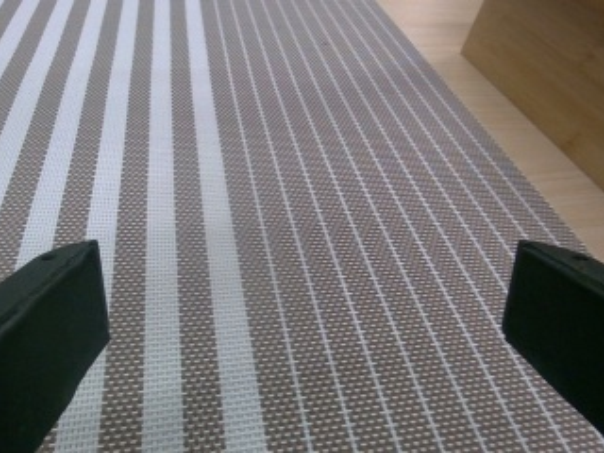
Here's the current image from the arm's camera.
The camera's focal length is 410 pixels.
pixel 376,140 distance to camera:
0.221 m
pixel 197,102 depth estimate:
0.217 m
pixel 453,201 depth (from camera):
0.198 m
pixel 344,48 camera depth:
0.290 m
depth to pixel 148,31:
0.264 m
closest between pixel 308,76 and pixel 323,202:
pixel 323,202
